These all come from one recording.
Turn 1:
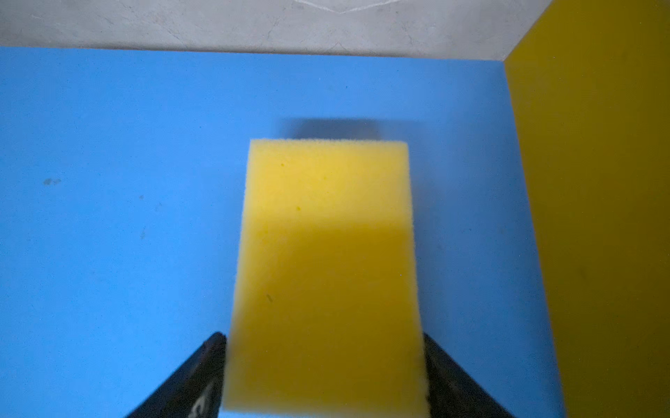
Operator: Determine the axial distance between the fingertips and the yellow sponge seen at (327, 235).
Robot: 0.6 inches.
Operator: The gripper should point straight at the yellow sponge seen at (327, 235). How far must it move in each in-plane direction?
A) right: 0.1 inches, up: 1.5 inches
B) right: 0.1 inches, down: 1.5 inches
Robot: A) right: 0.1 inches, up: 1.5 inches
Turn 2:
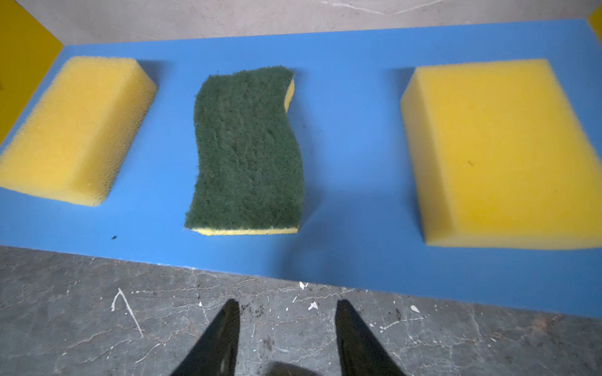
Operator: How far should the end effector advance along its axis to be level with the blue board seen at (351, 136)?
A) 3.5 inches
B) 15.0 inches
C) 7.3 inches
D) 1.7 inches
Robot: A) 3.5 inches
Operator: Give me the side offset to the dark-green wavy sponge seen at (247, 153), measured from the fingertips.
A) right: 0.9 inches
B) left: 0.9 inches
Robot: B) left: 0.9 inches
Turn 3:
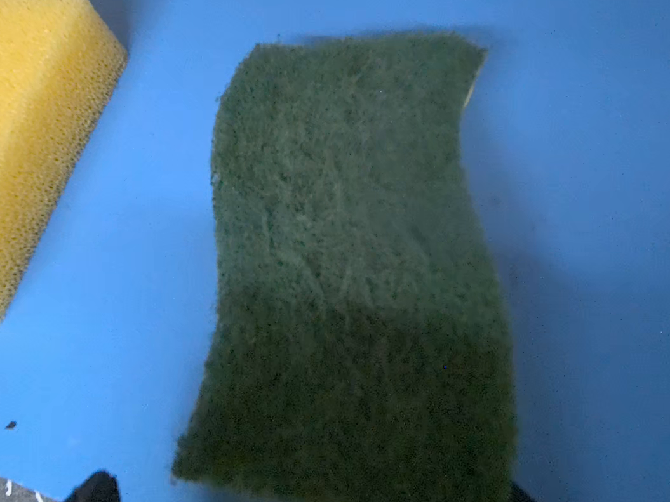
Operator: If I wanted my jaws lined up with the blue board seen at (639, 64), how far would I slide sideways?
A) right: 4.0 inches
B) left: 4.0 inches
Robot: A) right: 4.0 inches
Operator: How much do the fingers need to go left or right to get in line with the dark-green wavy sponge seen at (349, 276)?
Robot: Right: 0.5 inches.
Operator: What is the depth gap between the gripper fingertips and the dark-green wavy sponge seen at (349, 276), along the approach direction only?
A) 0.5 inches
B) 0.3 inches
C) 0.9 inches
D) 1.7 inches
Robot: C) 0.9 inches
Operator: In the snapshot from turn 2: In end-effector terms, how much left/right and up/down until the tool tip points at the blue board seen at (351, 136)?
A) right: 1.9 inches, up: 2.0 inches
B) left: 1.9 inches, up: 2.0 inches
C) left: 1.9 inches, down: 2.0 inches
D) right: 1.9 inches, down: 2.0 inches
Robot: A) right: 1.9 inches, up: 2.0 inches
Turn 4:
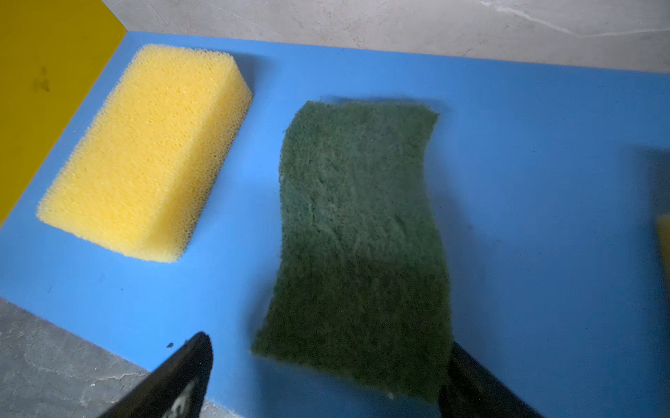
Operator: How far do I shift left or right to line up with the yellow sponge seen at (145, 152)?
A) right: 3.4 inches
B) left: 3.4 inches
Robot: B) left: 3.4 inches
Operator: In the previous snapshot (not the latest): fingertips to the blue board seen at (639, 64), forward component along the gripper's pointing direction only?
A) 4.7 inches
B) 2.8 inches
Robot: B) 2.8 inches
